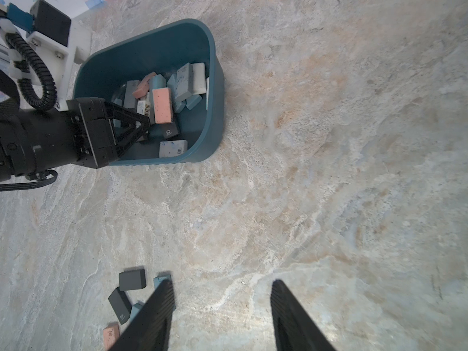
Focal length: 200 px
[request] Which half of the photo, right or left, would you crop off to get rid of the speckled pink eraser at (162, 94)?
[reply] Left.
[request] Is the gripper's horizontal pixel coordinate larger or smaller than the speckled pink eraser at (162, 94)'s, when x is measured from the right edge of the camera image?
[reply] Smaller.
